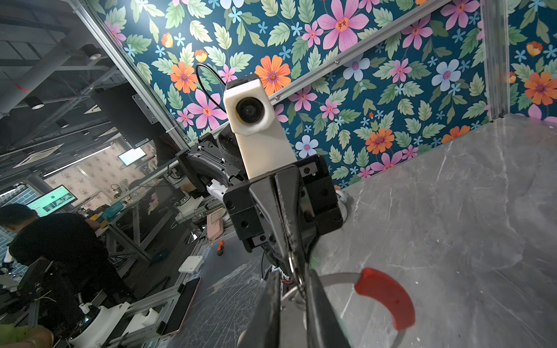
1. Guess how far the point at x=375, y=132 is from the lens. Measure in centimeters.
Around 73.3 centimetres
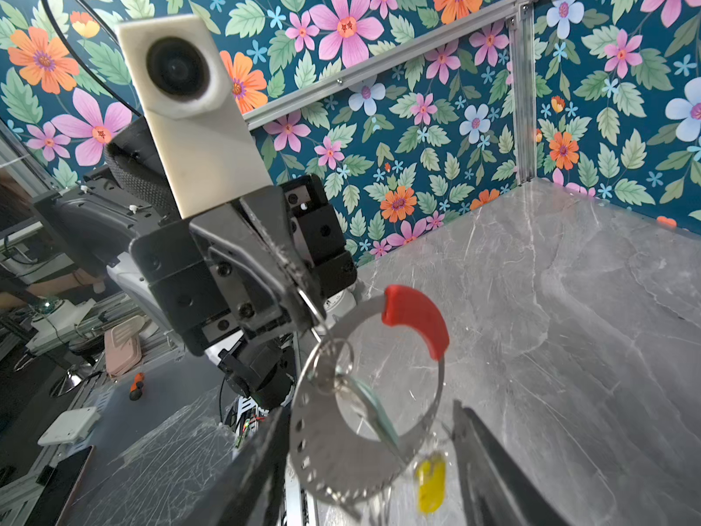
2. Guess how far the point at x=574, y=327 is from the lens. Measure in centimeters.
Around 43.4 centimetres
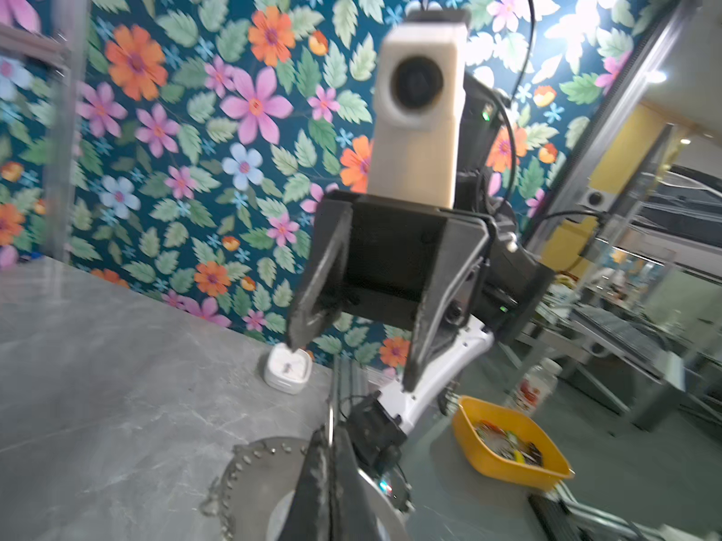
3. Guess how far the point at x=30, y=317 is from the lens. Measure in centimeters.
Around 47.8 centimetres
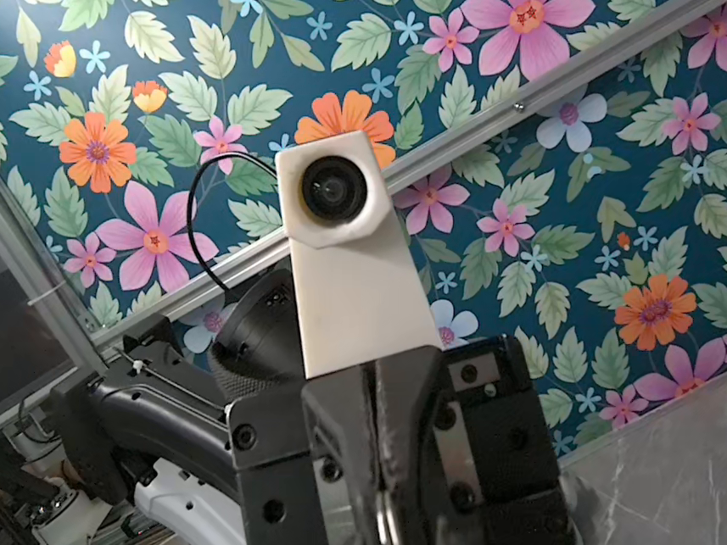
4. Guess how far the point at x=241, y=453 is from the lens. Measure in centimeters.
Around 19.3 centimetres
